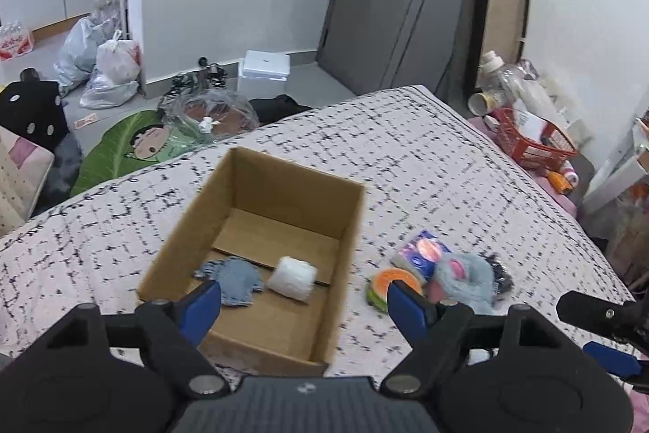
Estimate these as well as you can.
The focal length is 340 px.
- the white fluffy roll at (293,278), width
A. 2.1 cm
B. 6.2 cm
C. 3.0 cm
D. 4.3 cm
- D
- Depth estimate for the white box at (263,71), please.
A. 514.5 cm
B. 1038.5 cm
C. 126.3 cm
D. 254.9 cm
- C
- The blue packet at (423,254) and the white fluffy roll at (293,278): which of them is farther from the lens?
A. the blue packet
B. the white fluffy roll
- A
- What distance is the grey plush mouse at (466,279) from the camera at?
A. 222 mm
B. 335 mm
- B
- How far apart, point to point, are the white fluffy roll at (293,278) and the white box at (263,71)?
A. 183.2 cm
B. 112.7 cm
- B
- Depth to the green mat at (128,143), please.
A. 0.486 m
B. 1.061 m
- B
